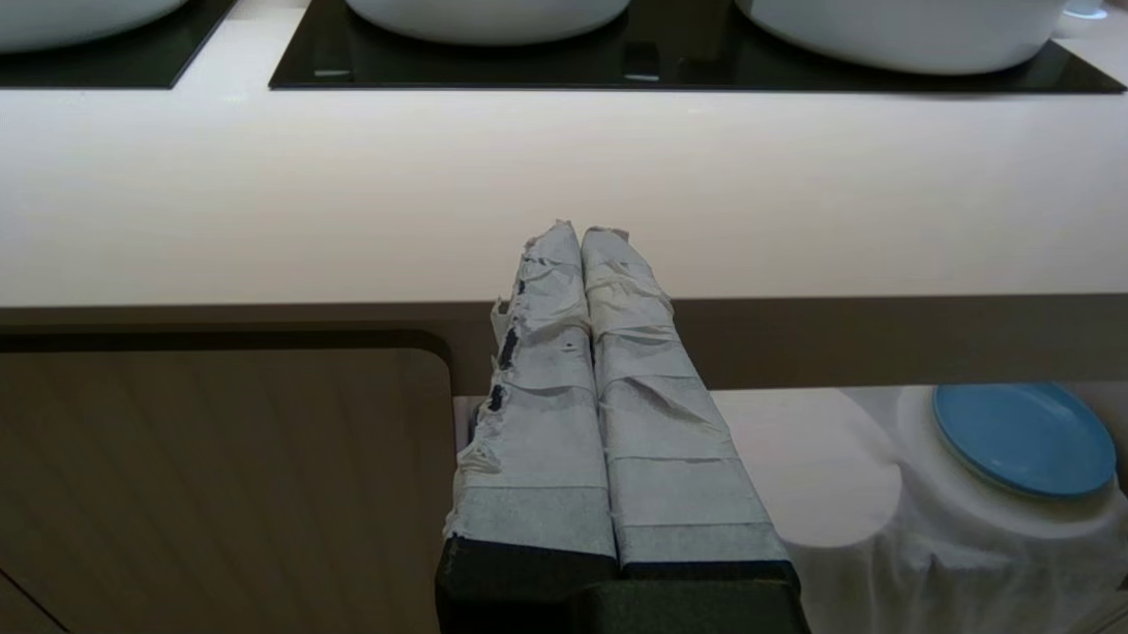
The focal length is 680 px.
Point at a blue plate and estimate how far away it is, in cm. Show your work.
Location: (1021, 428)
Endpoints: (947, 441), (1111, 441)
Apparent size = 1111 - 947 = 164 px
Actual size ≈ 18.6 cm
Distance from the camera = focal length × actual size / apparent size = 680 × 18.6 / 164 = 77.1 cm
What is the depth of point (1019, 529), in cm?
75.1
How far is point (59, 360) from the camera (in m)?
0.398
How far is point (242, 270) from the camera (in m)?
0.406
